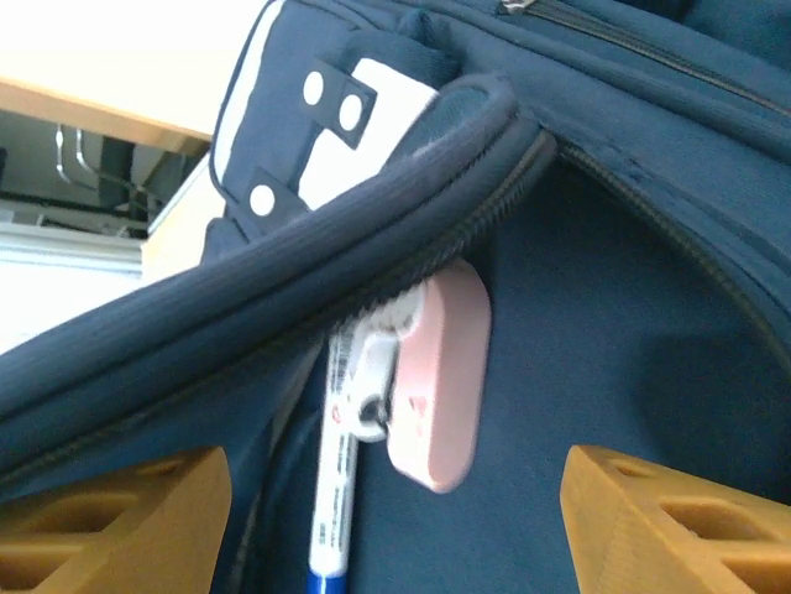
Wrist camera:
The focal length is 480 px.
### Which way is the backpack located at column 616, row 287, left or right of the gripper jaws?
right

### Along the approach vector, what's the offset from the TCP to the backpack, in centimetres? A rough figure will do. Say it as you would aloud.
four centimetres

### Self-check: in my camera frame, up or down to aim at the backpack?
up

